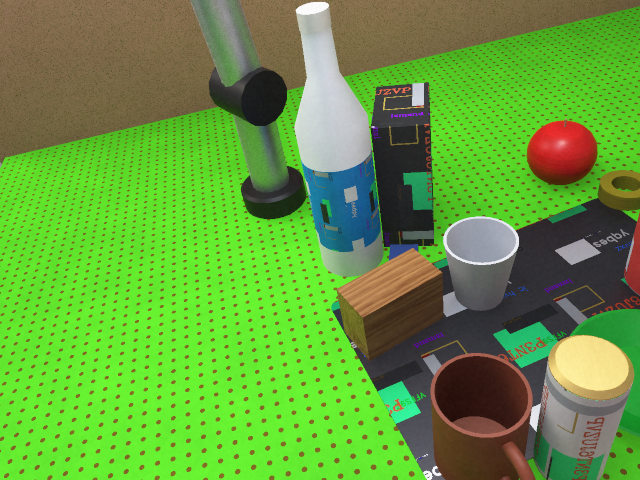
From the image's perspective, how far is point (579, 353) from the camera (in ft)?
1.278

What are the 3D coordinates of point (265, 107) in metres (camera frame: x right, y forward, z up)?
(-0.066, 0.686, 0.160)

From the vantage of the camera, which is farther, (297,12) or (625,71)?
(625,71)

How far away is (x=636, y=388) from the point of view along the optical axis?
50.4cm

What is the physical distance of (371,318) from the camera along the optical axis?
541 millimetres

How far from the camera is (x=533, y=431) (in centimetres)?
49.3

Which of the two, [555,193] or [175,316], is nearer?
[175,316]

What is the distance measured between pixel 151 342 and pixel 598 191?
0.568 metres

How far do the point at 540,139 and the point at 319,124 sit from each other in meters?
0.318

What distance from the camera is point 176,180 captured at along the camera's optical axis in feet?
2.949

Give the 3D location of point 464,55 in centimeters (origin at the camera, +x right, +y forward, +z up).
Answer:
(27.2, 107.3, 34.7)

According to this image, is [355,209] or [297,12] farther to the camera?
[355,209]

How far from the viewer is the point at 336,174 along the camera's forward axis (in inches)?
22.81

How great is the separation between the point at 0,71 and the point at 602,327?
98.0 cm

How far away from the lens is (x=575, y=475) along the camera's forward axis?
1.415ft

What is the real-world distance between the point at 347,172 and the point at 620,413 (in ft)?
1.053

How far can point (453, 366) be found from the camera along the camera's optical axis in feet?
1.496

